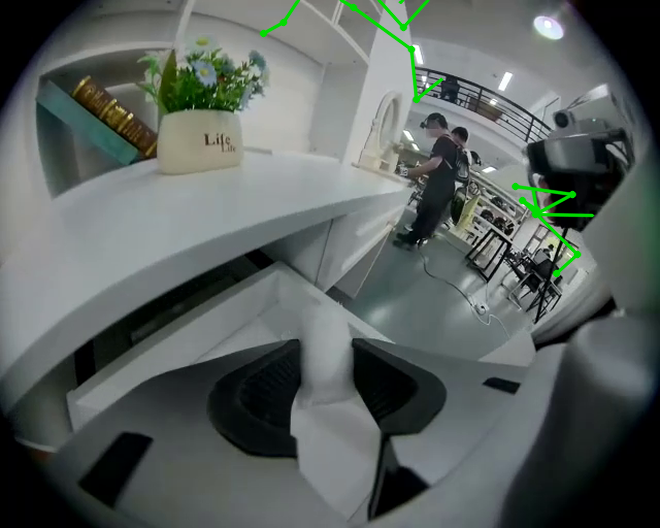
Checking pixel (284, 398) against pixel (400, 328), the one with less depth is pixel (284, 398).
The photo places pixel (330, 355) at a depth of 0.09m.
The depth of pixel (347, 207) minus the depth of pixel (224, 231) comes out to 0.09m.
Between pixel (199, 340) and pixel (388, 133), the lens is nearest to pixel (199, 340).
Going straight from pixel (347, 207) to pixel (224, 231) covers 0.12m.
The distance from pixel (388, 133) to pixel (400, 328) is 2.03m.
